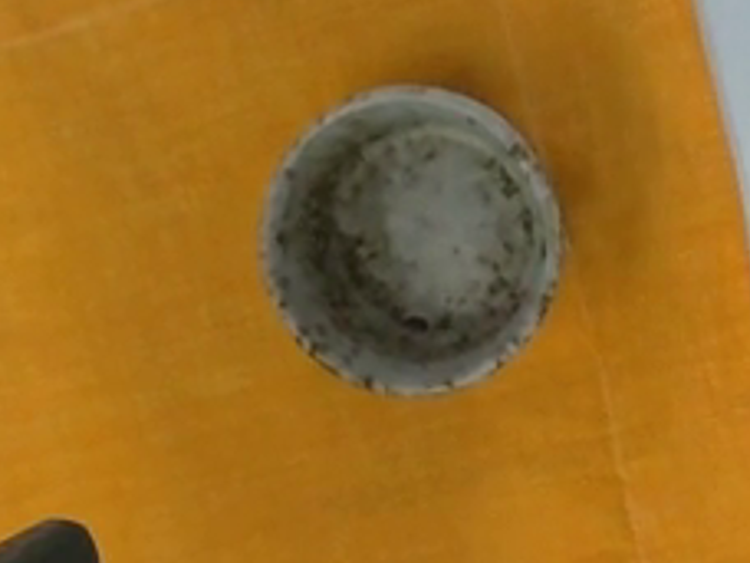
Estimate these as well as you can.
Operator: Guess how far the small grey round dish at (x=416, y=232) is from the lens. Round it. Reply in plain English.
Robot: From the lens, the small grey round dish at (x=416, y=232) is about 13 inches away.
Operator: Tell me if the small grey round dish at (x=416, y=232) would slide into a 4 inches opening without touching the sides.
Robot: yep
